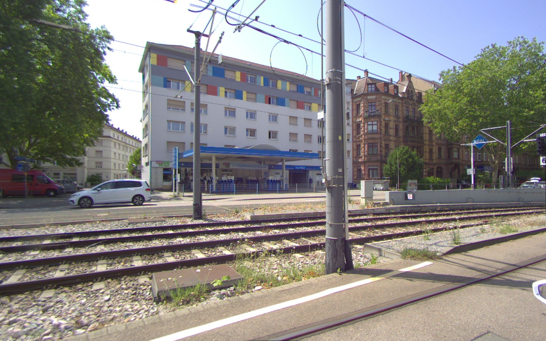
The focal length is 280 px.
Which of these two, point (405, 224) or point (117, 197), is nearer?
point (405, 224)

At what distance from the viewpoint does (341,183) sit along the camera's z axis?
4.76 meters

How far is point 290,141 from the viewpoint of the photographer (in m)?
48.9

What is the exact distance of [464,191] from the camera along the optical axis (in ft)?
75.0

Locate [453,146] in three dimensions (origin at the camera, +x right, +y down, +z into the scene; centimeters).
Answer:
(3693, -518, 5798)

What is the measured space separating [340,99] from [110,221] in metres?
9.18

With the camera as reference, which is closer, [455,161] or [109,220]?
[109,220]

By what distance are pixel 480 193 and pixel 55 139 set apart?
172 feet

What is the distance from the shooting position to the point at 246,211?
12.0 metres

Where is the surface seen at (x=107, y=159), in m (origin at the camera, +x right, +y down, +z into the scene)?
(-46.95, -3.60, 78.64)

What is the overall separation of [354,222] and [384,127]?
41.8 m

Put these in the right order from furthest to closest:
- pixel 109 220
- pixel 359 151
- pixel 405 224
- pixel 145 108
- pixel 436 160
pixel 436 160, pixel 359 151, pixel 145 108, pixel 405 224, pixel 109 220

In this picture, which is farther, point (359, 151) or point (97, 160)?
point (97, 160)

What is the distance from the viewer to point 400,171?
134 feet

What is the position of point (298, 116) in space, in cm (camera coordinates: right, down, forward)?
(412, -959, 4982)

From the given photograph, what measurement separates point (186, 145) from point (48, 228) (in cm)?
3169

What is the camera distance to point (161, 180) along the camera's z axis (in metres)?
37.8

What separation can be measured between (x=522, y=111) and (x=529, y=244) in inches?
1581

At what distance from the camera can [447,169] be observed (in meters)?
59.2

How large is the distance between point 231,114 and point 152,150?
12914mm

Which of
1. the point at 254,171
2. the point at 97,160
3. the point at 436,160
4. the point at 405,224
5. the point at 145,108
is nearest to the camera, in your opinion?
the point at 405,224

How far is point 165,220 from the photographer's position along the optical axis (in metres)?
10.5

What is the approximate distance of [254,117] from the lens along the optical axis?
149 ft
